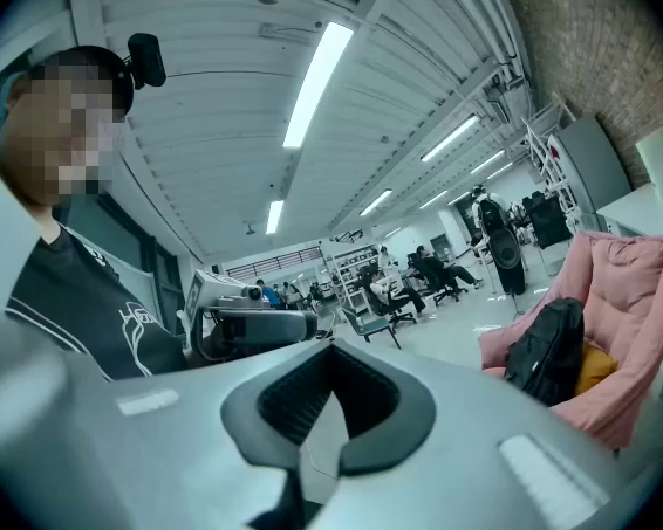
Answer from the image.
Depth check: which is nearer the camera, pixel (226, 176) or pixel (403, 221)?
pixel (226, 176)

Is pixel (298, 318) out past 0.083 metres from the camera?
yep

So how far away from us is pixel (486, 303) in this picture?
~2.10 metres

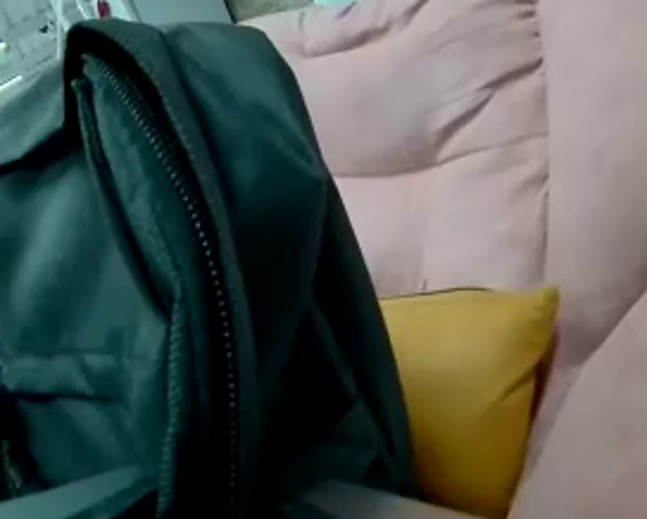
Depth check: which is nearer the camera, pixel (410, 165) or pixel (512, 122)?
pixel (512, 122)

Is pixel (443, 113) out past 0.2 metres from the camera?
yep

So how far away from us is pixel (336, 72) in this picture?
~0.38 metres

